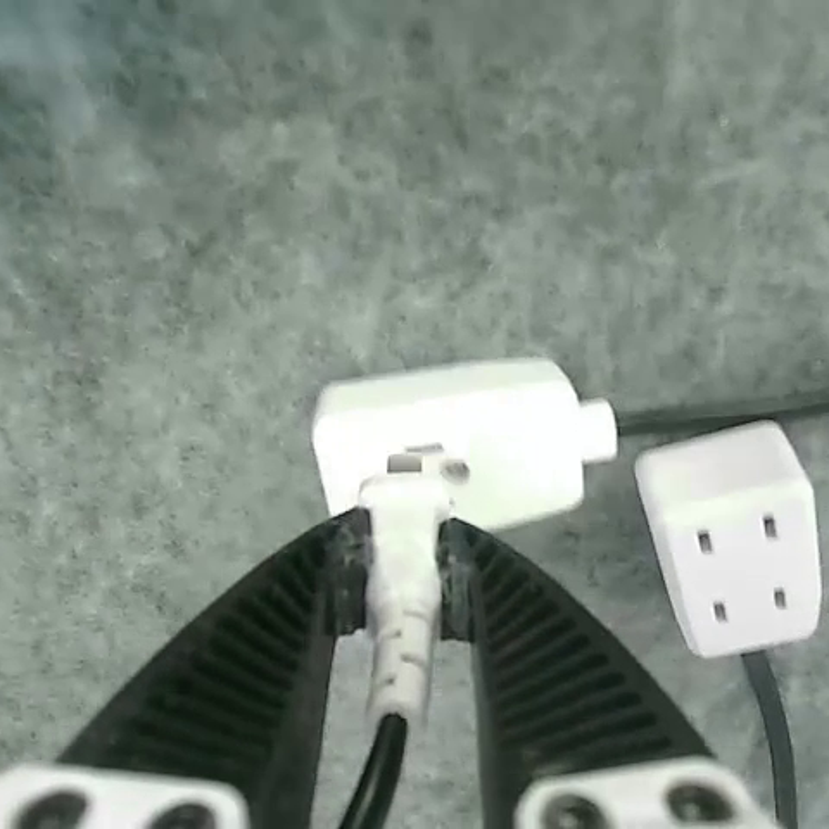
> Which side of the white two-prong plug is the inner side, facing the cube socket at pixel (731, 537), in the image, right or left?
right
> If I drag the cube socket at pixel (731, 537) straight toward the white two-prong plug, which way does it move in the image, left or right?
left
